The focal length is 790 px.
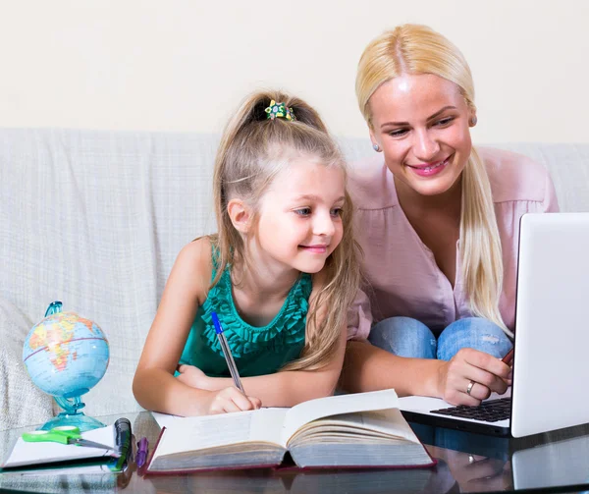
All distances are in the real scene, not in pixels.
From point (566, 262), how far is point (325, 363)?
23.0 inches

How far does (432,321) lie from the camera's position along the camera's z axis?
1781 mm

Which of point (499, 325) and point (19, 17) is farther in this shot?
point (19, 17)

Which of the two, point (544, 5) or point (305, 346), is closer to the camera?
point (305, 346)

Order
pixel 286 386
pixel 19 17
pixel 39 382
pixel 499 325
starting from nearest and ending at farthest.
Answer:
pixel 39 382 → pixel 286 386 → pixel 499 325 → pixel 19 17

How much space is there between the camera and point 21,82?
7.44 ft

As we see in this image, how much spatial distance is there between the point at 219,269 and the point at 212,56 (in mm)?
1116

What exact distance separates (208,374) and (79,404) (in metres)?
0.52

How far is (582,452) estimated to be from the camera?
0.87m

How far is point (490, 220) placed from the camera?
1.67 m

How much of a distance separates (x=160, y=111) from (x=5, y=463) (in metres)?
1.66

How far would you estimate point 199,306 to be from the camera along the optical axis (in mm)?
1495

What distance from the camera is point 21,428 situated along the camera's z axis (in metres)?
1.08

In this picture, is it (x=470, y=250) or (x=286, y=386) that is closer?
(x=286, y=386)

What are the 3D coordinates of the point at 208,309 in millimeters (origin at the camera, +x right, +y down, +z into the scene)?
(-157, 115, 1441)

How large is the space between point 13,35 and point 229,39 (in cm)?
62

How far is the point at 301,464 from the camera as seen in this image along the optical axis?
0.78 metres

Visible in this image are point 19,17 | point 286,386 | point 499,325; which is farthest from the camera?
point 19,17

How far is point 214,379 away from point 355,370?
1.05 ft

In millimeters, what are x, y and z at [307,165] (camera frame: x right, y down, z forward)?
(23, -139, 1341)

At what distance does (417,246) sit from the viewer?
5.56 ft

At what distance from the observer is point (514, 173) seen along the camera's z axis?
5.81ft

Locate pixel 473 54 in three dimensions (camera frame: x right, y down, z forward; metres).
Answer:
(0.57, -0.62, 2.53)
